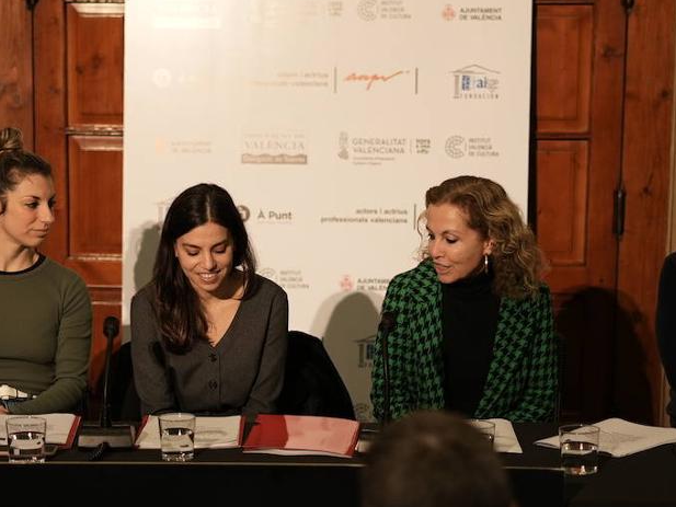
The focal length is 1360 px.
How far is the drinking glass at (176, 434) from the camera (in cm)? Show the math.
Endpoints: (176, 413), (176, 461)
Physical size ≈ 9.8 cm
Apparent size = 461 − 413 = 48 px
Distance from the camera = focal length × physical size ÷ apparent size = 1360 × 9.8 ÷ 48 = 277.7 cm
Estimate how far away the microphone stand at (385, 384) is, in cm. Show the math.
Endpoints: (386, 312), (385, 422)
Physical size ≈ 25.9 cm
Apparent size = √((386 − 385)² + (422 − 312)²) = 110 px
Distance from the camera = focal length × physical size ÷ apparent size = 1360 × 25.9 ÷ 110 = 320.2 cm
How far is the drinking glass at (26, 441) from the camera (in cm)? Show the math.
Endpoints: (25, 415), (25, 461)
Physical size ≈ 9.5 cm
Apparent size = 461 − 415 = 46 px
Distance from the camera = focal length × physical size ÷ apparent size = 1360 × 9.5 ÷ 46 = 280.9 cm
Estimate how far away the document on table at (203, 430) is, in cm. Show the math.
Endpoints: (138, 433), (243, 432)
Physical size ≈ 23.1 cm
Apparent size = √((243 − 138)² + (433 − 432)²) = 105 px
Distance from the camera = focal length × physical size ÷ apparent size = 1360 × 23.1 ÷ 105 = 299.2 cm
